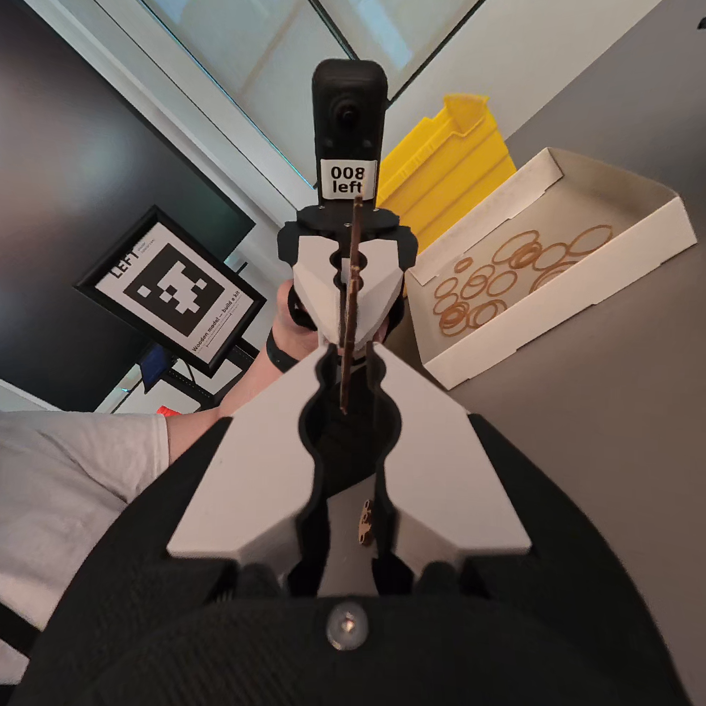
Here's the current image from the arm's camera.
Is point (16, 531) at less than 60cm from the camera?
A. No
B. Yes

B

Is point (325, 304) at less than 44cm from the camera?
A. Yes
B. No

A

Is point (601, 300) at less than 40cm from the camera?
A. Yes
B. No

A

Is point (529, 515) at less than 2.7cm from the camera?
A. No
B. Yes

A

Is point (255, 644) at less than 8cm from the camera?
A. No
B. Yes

B

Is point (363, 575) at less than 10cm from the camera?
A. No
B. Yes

A

